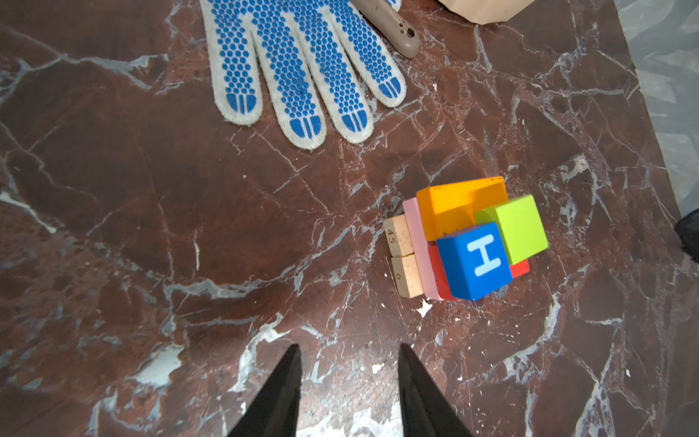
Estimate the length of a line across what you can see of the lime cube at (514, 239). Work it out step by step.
True size ≈ 3.0 cm
Opposite edges: (502, 203), (522, 260)
Apparent size = sqrt((522 - 502)^2 + (260 - 203)^2) = 60 px
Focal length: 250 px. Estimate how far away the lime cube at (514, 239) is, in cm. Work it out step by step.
Depth = focal length * true size / apparent size = 250 * 3.0 / 60 = 12.5 cm
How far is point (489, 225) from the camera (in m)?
0.126
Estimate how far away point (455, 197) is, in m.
0.140
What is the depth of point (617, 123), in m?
0.293
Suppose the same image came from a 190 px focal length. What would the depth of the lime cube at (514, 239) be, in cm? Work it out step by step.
Depth = focal length * true size / apparent size = 190 * 3.0 / 60 = 9.5 cm
